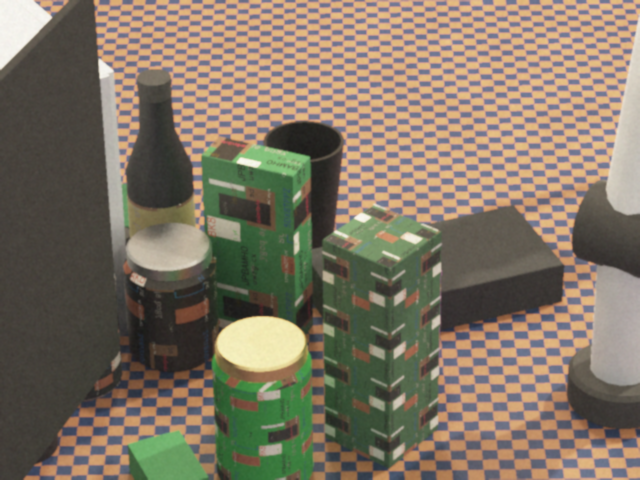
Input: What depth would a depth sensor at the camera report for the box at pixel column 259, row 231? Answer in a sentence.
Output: The camera is separated from the box at pixel column 259, row 231 by 2.03 m.
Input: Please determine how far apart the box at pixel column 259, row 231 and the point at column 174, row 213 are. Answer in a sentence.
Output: The Euclidean distance from the box at pixel column 259, row 231 to the point at column 174, row 213 measures 0.09 m.
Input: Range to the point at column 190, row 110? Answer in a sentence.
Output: The depth of the point at column 190, row 110 is 2.44 m.
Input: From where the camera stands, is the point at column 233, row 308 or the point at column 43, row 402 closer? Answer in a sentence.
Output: Of the point at column 43, row 402 and the point at column 233, row 308, the one nearer the lens is the point at column 43, row 402.
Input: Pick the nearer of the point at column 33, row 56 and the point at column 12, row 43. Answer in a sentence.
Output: Measured from the camera, the closer of the point at column 33, row 56 and the point at column 12, row 43 is the point at column 33, row 56.
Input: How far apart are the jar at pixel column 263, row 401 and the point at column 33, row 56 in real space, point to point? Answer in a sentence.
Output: A straight line from the jar at pixel column 263, row 401 to the point at column 33, row 56 would be 0.35 m long.
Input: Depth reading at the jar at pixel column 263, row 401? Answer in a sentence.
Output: The distance from the camera to the jar at pixel column 263, row 401 is 1.84 m.
